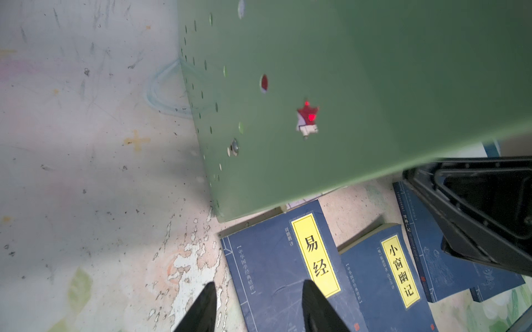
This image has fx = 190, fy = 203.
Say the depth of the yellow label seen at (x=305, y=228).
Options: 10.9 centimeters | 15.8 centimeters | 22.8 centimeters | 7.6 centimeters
22.8 centimeters
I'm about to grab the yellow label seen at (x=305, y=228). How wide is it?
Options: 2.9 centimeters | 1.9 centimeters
2.9 centimeters
